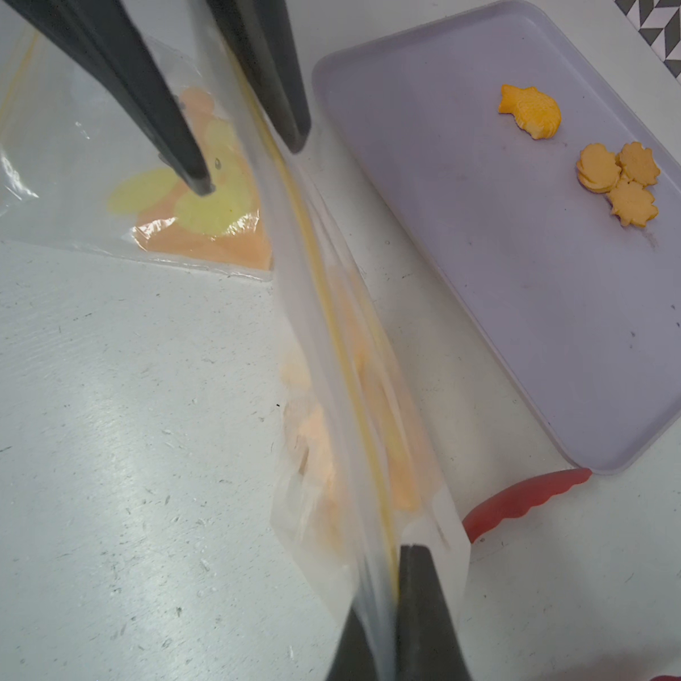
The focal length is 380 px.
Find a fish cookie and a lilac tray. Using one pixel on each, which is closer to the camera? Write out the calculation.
Fish cookie: at (534, 109), depth: about 35.8 cm
Lilac tray: at (617, 315), depth: about 31.4 cm
Depths: 31.4 < 35.8
Closer: lilac tray
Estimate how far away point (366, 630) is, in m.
0.07
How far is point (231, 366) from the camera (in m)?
0.25
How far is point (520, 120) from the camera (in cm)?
36.0
